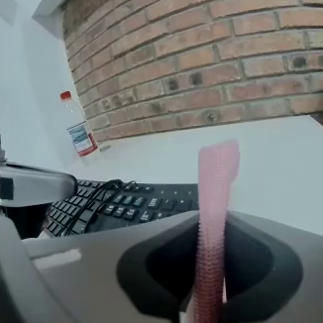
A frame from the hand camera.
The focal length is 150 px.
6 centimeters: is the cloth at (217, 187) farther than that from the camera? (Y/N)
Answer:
Y
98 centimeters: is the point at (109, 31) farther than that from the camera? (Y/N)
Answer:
N
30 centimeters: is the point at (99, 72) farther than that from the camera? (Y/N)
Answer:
Y
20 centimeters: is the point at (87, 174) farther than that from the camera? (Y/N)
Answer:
Y
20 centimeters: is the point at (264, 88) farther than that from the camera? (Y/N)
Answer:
Y
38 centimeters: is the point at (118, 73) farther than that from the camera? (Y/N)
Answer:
Y
